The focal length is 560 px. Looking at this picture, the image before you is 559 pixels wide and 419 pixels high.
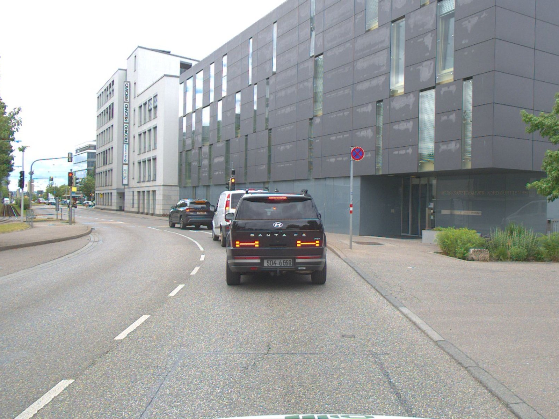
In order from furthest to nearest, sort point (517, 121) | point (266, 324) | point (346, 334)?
point (517, 121), point (266, 324), point (346, 334)

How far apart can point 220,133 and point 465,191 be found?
24898mm

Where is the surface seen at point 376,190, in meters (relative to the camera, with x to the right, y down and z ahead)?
(4.73, -0.91, 27.42)

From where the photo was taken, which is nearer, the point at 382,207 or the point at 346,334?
the point at 346,334

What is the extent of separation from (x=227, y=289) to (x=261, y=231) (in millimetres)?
1243

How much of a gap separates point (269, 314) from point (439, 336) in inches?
95.4

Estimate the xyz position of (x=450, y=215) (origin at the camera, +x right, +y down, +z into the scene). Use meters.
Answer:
(7.79, 0.25, 25.36)

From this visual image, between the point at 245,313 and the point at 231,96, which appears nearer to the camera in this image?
the point at 245,313

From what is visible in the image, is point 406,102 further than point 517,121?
Yes

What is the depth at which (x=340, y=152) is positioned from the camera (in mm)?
28444

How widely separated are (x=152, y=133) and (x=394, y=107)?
46.4 m

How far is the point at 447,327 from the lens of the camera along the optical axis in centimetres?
699

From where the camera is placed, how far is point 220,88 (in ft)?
147

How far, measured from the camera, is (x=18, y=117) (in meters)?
19.1

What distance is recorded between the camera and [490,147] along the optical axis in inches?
765

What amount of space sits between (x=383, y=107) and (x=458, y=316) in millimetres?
18481

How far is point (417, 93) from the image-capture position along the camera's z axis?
23.0 meters

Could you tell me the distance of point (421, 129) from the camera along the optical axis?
899 inches

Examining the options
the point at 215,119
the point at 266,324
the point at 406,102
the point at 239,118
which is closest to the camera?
the point at 266,324

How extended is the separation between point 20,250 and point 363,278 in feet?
40.4

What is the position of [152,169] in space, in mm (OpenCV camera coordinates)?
(-14765, -4450, 66191)

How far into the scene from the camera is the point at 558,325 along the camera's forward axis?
695 centimetres

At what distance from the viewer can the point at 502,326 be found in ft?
22.8
